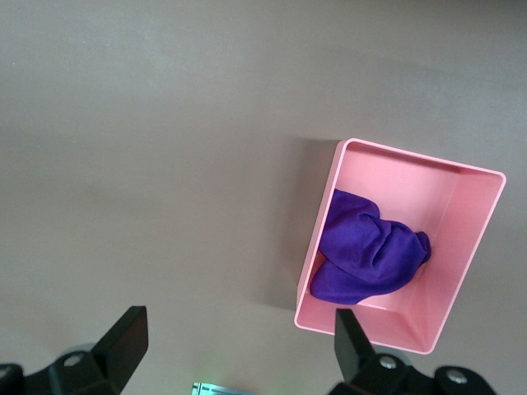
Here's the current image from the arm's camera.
To reach the cloth @ (374, 254), the hand has to go right.
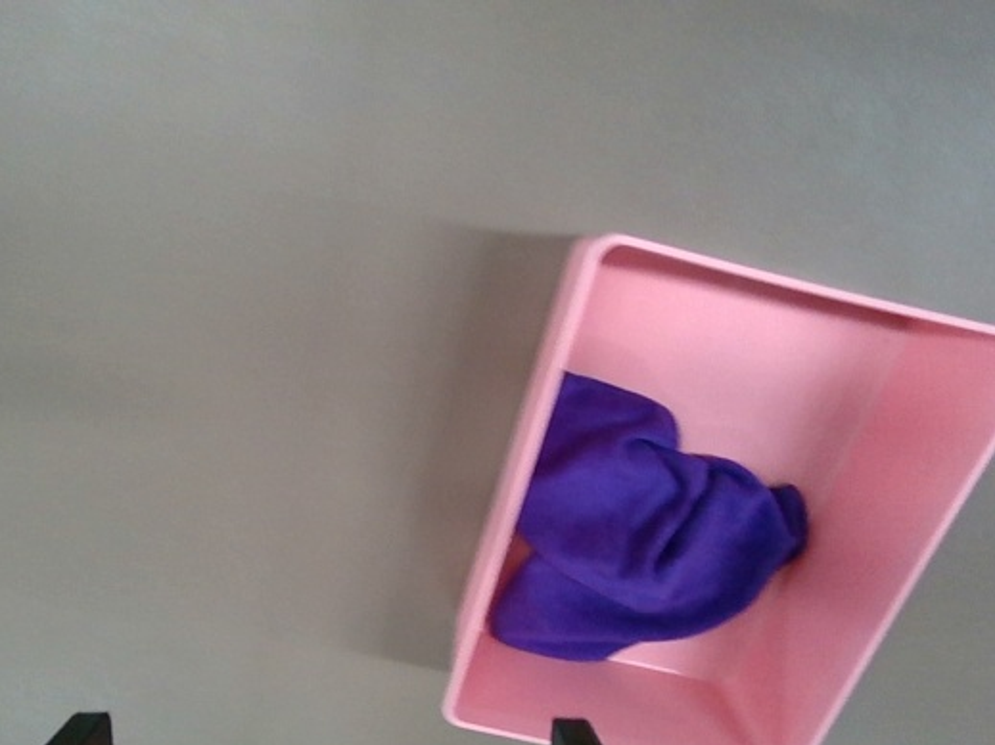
To reach the cloth @ (658, 541), the hand has to go right.
